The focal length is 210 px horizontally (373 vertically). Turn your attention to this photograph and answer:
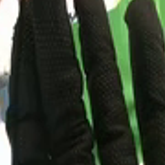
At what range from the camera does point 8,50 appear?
0.37 meters

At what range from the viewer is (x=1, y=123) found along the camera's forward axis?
0.32m

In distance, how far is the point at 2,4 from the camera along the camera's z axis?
0.36m

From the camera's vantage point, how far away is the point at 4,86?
342 mm

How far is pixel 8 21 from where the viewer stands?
1.238 ft
